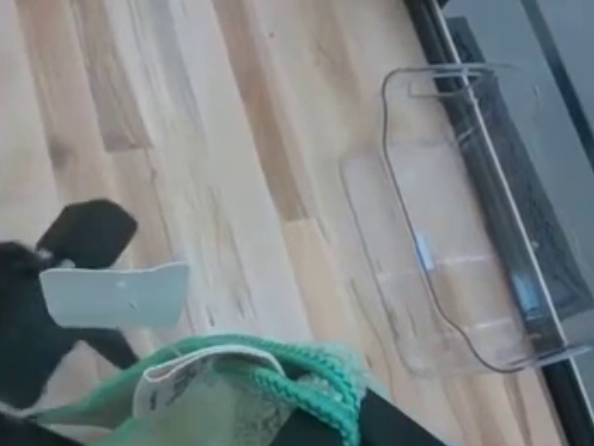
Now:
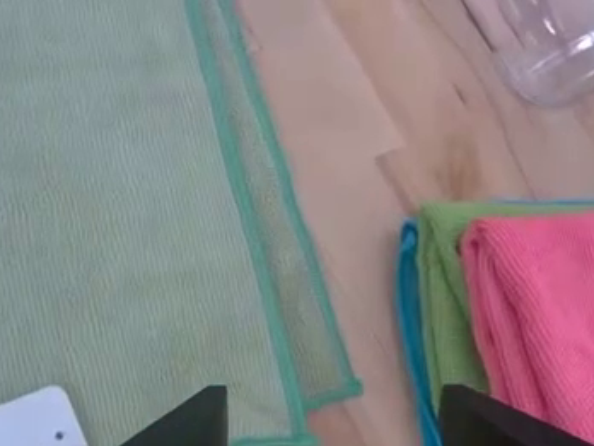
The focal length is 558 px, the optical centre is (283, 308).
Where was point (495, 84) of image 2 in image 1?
[394, 358]
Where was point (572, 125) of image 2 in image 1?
[438, 392]
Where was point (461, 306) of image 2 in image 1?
out of view
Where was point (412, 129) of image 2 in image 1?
hidden
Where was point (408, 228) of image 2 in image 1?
hidden
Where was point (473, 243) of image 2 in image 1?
out of view
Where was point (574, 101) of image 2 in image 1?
[443, 377]
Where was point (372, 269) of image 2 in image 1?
out of view
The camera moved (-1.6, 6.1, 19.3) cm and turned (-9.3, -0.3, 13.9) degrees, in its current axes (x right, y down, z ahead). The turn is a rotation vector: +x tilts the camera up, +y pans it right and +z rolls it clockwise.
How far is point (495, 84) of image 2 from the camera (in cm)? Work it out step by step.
In image 1: (394, 358)
Lens distortion: small
Corrected for the turn = (394, 358) rotated by (9.3, 0.3, -13.9) degrees = (395, 239)
Shift in y = 239 - 84 = 155 px
Pixels from centre = 239 - 308 = -69 px
Depth = (focal length * move down - pixels from centre * move ahead) / shift = (558 * 6.1 - (-69) * 19.3) / 155 = (3403.8 - (-1331.7)) / 155 = 4735.5 / 155 = 30.6 cm
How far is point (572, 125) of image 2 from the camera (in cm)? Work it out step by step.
In image 1: (438, 392)
Lens distortion: small
Corrected for the turn = (438, 392) rotated by (9.3, 0.3, -13.9) degrees = (445, 262)
Shift in y = 262 - 125 = 137 px
Pixels from centre = 262 - 308 = -46 px
Depth = (focal length * move down - pixels from centre * move ahead) / shift = (558 * 6.1 - (-46) * 19.3) / 137 = (3403.8 - (-887.8)) / 137 = 4291.6 / 137 = 31.3 cm
